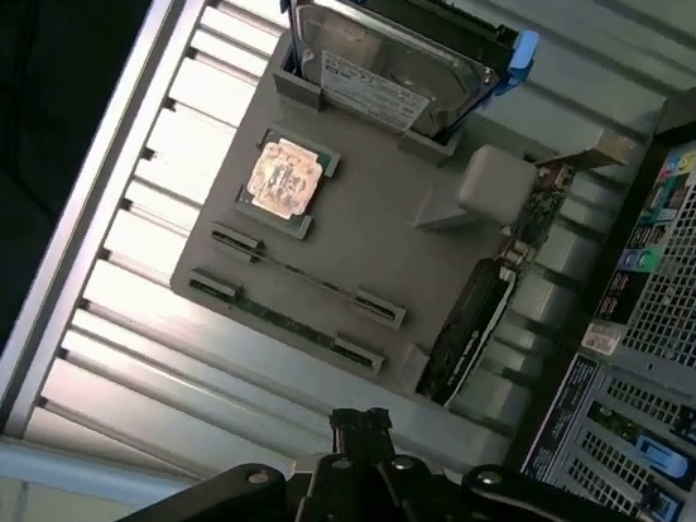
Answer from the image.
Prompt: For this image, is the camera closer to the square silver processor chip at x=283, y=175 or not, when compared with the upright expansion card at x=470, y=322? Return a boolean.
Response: false

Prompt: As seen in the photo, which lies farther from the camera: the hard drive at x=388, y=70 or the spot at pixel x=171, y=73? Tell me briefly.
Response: The spot at pixel x=171, y=73, I'd say.

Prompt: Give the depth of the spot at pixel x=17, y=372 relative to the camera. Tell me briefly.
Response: Approximately 35.2 centimetres.

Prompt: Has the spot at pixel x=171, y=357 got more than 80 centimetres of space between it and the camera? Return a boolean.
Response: false

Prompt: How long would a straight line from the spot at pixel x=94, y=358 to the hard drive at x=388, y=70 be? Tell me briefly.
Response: Best guess: 28.5 centimetres.

